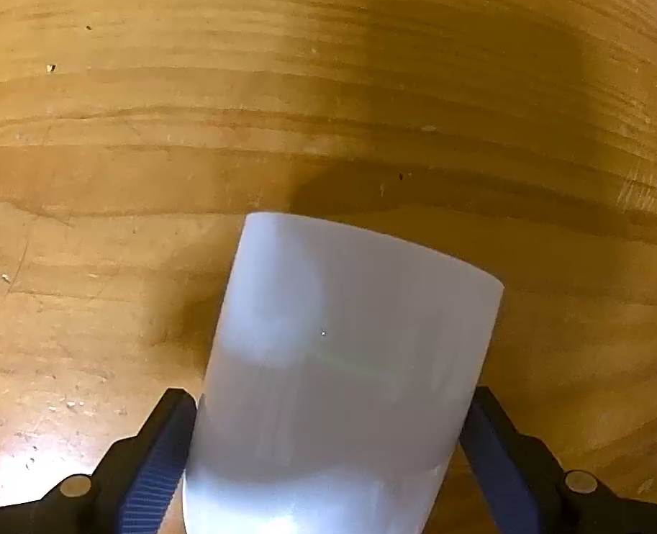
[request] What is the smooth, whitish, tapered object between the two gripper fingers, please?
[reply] It looks like a plain white plastic cup.
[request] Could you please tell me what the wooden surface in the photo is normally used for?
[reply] It is normally used for putting things on, such as when eating or working.
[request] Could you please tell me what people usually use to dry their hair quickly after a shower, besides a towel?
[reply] A hair dryer.
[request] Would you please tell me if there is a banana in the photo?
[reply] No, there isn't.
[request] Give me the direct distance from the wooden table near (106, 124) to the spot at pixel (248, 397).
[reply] Around 10 centimeters, point to point.
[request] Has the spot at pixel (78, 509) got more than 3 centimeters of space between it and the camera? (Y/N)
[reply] Y
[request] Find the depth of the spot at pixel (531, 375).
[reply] 15 centimeters or so.
